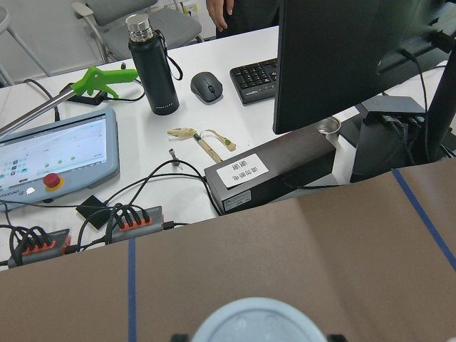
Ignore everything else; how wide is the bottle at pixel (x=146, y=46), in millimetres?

67 mm

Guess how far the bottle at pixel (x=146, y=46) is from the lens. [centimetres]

67.6 cm

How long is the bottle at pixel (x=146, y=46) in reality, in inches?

9.0 in

